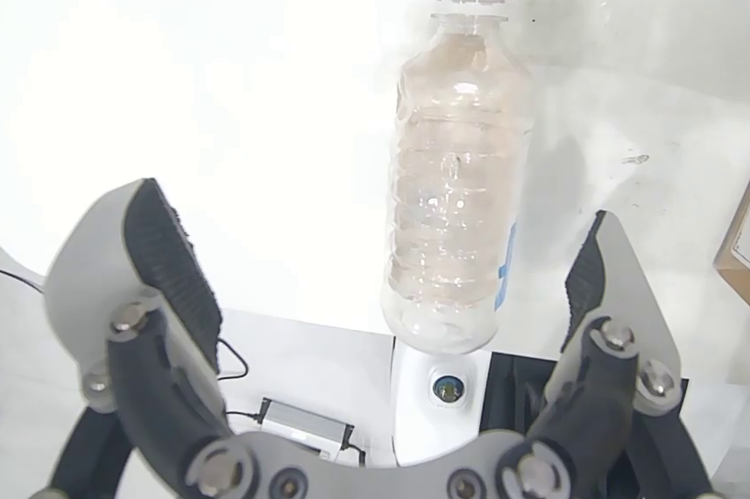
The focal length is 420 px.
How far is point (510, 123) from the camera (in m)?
0.176
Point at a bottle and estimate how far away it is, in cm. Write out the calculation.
Pixel: (463, 94)
Endpoints: (394, 149), (524, 162)
Apparent span = √((524 − 394)² + (162 − 149)²) = 131 px
Actual span ≈ 5.8 cm
Depth = focal length × actual span ÷ apparent span = 420 × 5.8 ÷ 131 = 18.6 cm
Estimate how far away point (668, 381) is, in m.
0.082
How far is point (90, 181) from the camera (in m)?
0.271
